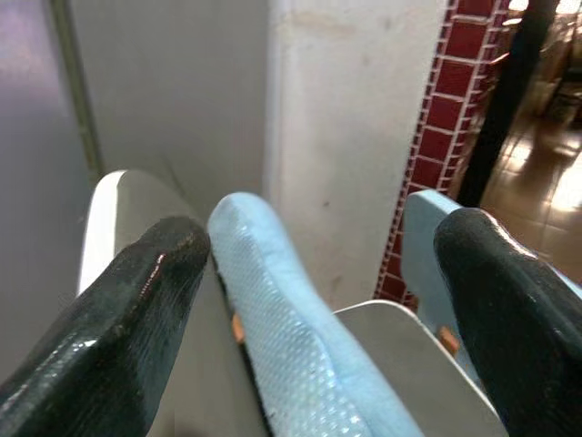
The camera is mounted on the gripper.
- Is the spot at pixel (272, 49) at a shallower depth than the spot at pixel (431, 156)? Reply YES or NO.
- NO
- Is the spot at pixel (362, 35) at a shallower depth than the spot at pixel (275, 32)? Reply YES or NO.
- YES
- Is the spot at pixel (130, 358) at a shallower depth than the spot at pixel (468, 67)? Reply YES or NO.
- YES
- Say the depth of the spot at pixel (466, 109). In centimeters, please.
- It's about 53.6cm away.
